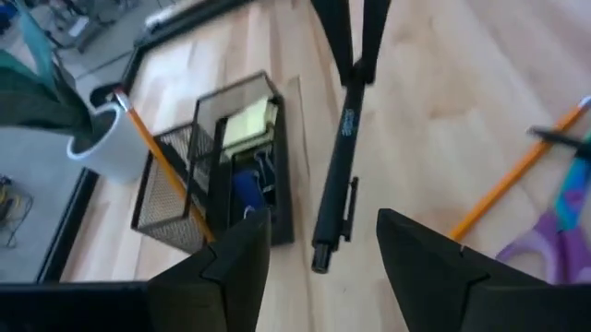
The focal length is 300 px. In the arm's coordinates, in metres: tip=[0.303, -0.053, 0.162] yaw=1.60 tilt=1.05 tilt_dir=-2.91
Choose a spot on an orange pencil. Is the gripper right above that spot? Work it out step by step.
Orange pencil: pixel (573, 115)
Where the gripper would land: (333, 233)
Error right in the picture ≈ 0.179 m
Error up in the picture ≈ 0.130 m
Picture right, in the arm's axes = (cos(yaw), sin(yaw)) = (cos(1.60), sin(1.60)) = (-0.029, 1.000)
Picture up, in the arm's axes = (-sin(yaw), cos(yaw)) = (-1.000, -0.029)
Move = error right · picture right + error up · picture up = 0.179 · (-0.029, 1.000) + 0.130 · (-1.000, -0.029) = (-0.135, 0.175) m
Goal = tip + move = (0.303, -0.053) + (-0.135, 0.175) = (0.168, 0.122) m
Length of the move = √((-0.135)² + 0.175²) = 0.221 m
Lined up (within 0.02 m)? 0.221 ≥ 0.02, so no
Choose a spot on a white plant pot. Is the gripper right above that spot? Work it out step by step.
White plant pot: pixel (115, 157)
Where the gripper would land: (333, 233)
Error right in the picture ≈ -0.314 m
Error up in the picture ≈ 0.212 m
Picture right, in the arm's axes = (cos(yaw), sin(yaw)) = (cos(1.60), sin(1.60)) = (-0.029, 1.000)
Picture up, in the arm's axes = (-sin(yaw), cos(yaw)) = (-1.000, -0.029)
Move = error right · picture right + error up · picture up = -0.314 · (-0.029, 1.000) + 0.212 · (-1.000, -0.029) = (-0.203, -0.320) m
Goal = tip + move = (0.303, -0.053) + (-0.203, -0.320) = (0.100, -0.373) m
Length of the move = √((-0.203)² + (-0.320)²) = 0.379 m
Lined up (within 0.02 m)? 0.379 ≥ 0.02, so no
